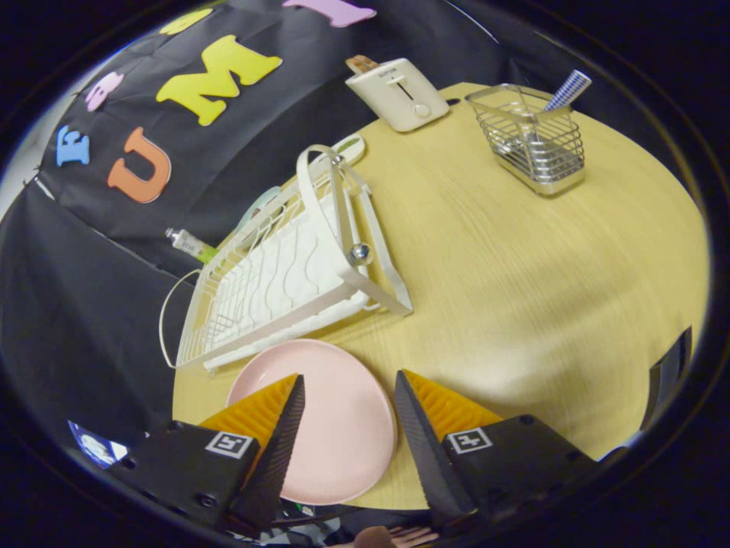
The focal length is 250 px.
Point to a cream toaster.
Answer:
(396, 93)

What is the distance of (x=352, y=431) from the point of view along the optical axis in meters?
0.16

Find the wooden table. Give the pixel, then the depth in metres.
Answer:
[525,290], 0.148 metres

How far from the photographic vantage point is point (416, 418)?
89 mm

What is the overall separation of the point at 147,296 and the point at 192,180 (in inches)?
23.10

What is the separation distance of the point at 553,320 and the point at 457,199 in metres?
0.17

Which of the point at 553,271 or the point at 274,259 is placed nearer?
the point at 553,271

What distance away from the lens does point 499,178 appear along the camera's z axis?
209 millimetres

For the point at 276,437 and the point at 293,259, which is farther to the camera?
the point at 293,259

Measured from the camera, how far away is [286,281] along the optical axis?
1.122ft

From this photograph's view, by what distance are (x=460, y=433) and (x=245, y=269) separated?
1.570 ft

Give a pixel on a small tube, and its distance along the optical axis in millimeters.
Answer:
(189, 243), 546 millimeters

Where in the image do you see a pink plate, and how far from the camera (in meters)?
(331,411), 0.180 meters

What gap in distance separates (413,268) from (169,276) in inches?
44.10

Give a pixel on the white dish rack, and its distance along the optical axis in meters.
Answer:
[290,274], 0.347 meters

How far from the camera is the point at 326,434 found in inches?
6.58

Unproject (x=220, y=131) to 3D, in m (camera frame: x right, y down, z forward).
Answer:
(-0.446, -0.528, 0.540)

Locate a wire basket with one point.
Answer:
(532, 141)

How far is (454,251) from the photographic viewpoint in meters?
0.20

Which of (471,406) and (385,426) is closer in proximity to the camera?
(471,406)

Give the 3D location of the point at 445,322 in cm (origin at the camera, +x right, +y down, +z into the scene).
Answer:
(6.2, 4.2, 17.8)

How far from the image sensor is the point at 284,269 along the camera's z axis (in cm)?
36.4

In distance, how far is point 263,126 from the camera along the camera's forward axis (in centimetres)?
57.2
